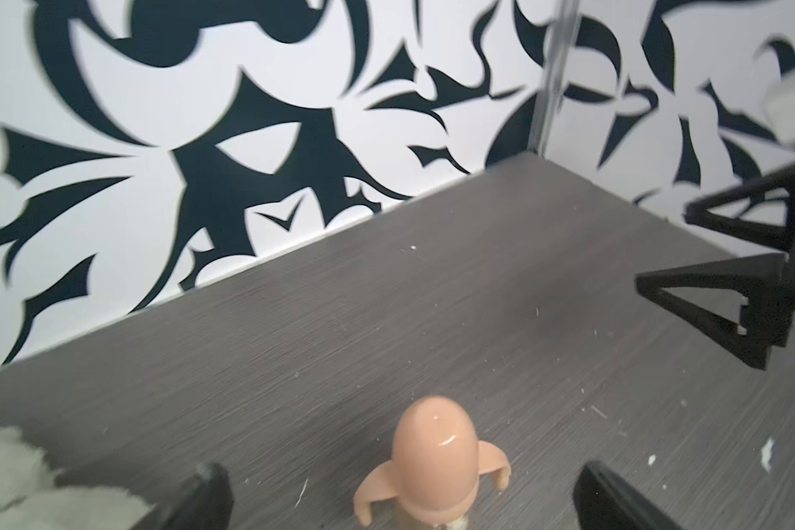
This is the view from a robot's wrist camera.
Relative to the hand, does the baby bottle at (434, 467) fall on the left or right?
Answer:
right
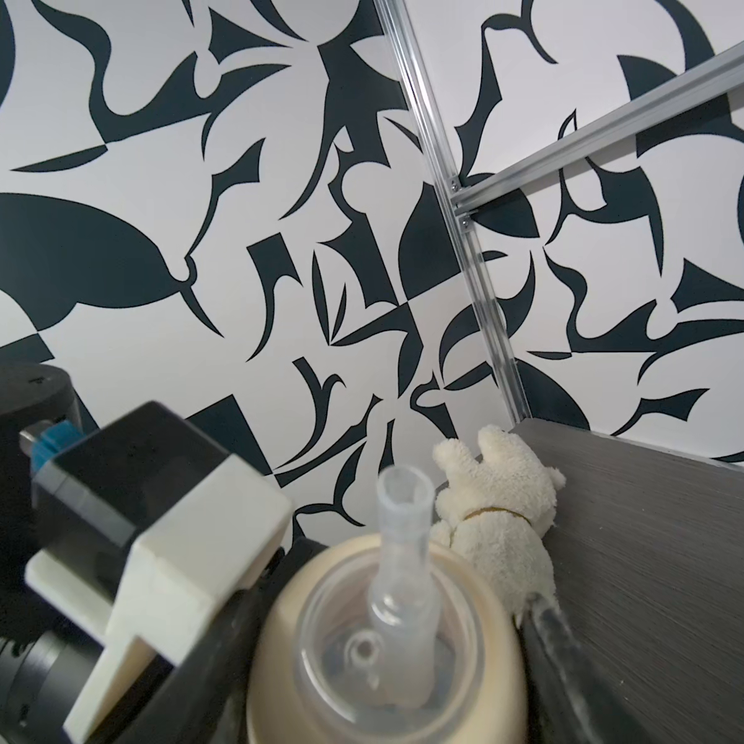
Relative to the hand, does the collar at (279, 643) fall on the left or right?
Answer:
left
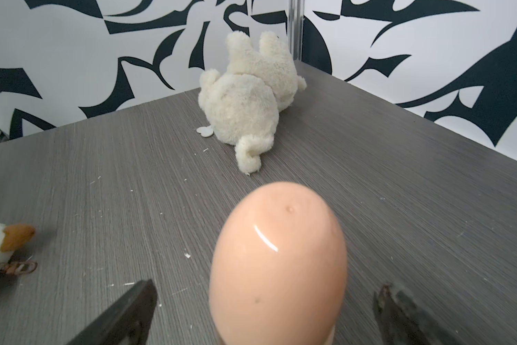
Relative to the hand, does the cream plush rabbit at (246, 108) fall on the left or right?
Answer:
left
